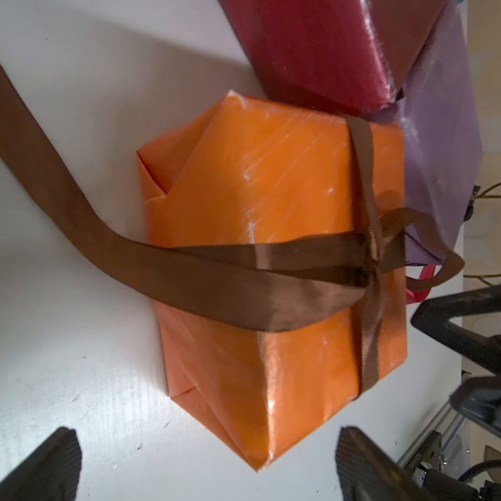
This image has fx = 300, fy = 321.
Vertically in the frame, which direction is the orange gift box located at column 247, row 176 from the brown ribbon located at column 317, row 274: down or up? Return JSON.
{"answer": "up"}
Along the horizontal axis, is the orange gift box located at column 247, row 176 to the left of the gripper? Return JSON.
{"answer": false}
In the photo, does the brown ribbon located at column 317, row 274 need to be moved right or left to come in line with the stationary gripper? Return JSON.
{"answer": "left"}
